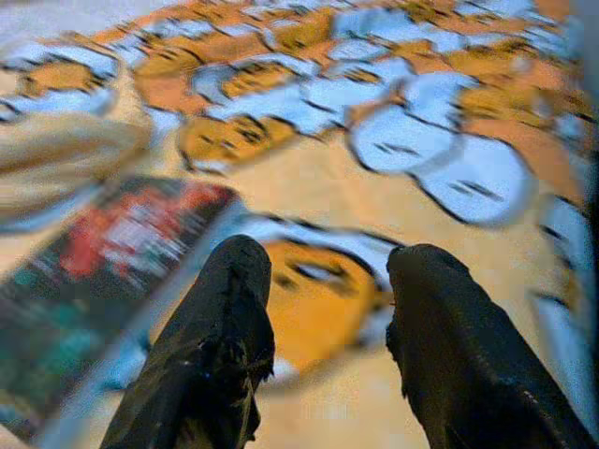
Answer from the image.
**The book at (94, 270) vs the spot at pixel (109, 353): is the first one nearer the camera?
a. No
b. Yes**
a

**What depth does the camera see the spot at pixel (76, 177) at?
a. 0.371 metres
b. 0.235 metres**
a

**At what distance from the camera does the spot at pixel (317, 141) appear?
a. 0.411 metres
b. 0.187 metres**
a

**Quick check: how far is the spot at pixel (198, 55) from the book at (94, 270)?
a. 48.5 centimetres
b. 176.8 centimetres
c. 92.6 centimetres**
a

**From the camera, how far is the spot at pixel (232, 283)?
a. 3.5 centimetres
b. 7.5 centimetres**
b

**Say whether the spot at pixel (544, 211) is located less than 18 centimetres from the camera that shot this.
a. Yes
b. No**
b

